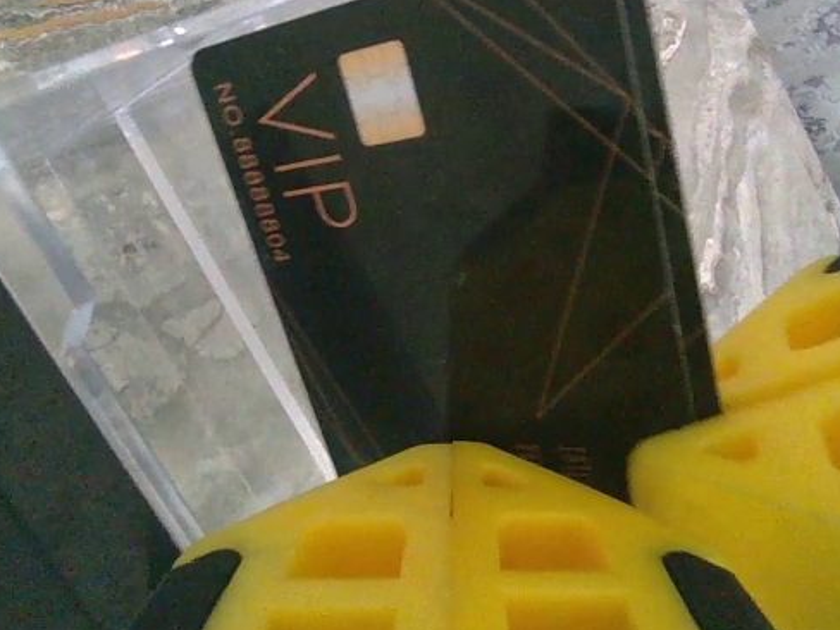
- What is the two-direction offset between the gripper axis and the dark credit card near (444,145) in inches?
- 0.0 inches to the left, 1.9 inches up
